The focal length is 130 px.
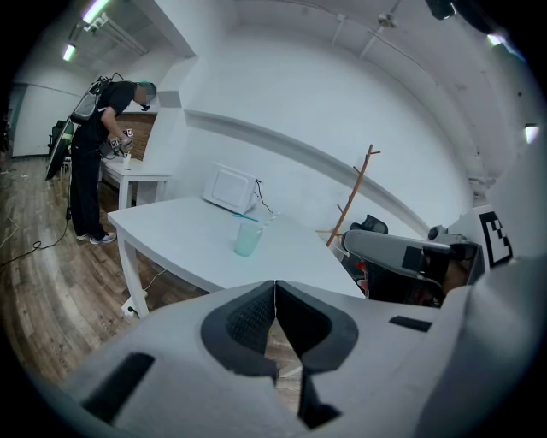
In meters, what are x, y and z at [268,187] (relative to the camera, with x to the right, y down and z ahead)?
(-0.047, -0.308, 1.283)

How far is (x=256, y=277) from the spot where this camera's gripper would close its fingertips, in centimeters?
26.6

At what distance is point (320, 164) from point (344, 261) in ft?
3.275

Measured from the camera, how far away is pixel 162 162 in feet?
3.609

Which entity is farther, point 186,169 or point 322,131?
point 186,169

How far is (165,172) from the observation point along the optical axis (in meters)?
1.172

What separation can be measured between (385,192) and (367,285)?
1.610 m

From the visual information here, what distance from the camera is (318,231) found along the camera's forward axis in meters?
1.260

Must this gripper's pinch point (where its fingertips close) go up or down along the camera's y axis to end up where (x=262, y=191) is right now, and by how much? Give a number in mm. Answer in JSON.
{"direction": "up", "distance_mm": 328}

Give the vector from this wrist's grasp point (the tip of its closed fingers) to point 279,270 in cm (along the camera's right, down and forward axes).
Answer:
(1.4, 12.4, 30.6)

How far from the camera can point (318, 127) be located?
1016 mm

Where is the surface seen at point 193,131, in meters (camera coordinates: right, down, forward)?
(-0.914, -0.997, 1.175)

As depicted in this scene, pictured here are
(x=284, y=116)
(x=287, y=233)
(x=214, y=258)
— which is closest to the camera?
(x=214, y=258)

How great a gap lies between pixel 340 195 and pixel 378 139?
752mm

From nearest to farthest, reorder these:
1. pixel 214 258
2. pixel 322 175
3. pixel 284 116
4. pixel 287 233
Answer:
pixel 214 258 → pixel 287 233 → pixel 284 116 → pixel 322 175

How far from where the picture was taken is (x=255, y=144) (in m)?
1.198

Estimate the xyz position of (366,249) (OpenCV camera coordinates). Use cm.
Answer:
(8.4, 2.8, 10.0)

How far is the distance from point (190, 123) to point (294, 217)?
5.337ft

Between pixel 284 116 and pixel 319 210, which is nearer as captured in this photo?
pixel 284 116

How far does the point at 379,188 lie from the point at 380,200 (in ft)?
0.542

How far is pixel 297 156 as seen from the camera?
1.210m

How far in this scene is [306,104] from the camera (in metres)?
0.965

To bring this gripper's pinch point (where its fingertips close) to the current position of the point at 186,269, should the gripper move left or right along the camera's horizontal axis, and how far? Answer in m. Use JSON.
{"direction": "left", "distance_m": 0.214}

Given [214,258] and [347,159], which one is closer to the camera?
[214,258]

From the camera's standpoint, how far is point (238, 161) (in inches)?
48.72

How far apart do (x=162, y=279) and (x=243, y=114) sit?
163.1 cm

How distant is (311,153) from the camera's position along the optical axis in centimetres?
119.6
